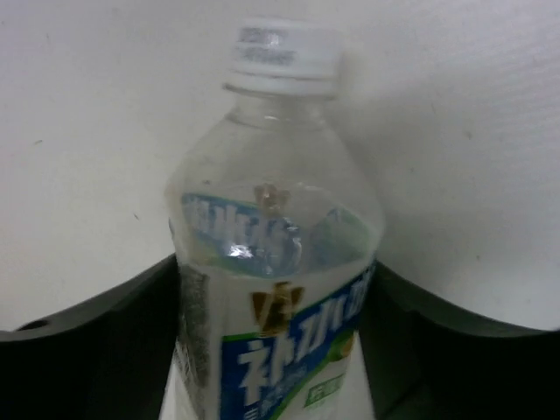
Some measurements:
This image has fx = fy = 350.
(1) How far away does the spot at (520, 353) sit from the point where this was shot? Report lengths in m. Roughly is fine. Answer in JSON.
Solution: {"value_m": 0.04}
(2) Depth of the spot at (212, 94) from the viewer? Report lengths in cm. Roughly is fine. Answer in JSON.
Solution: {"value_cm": 15}
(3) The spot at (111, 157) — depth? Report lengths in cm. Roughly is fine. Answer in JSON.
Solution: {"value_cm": 19}
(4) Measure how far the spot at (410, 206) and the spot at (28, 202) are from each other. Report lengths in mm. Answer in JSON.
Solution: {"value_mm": 255}
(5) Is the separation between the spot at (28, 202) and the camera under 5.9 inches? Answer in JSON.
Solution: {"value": false}
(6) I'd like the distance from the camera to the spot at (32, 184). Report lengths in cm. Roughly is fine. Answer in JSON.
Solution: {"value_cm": 23}
